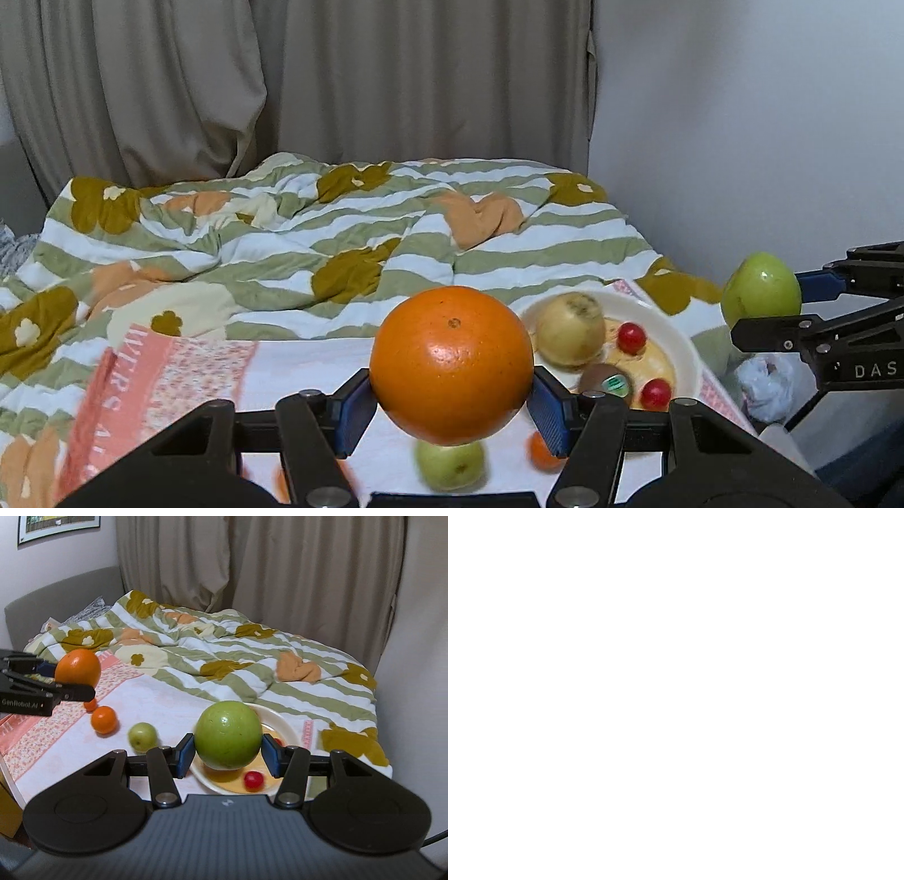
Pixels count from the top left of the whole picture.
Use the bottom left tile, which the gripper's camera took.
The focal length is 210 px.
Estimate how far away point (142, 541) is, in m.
1.29
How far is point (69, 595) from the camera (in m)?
1.08
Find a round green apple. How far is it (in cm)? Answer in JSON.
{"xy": [228, 734], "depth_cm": 12.2}
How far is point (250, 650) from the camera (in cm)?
103.6
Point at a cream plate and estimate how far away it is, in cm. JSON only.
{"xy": [282, 721], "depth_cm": 38.9}
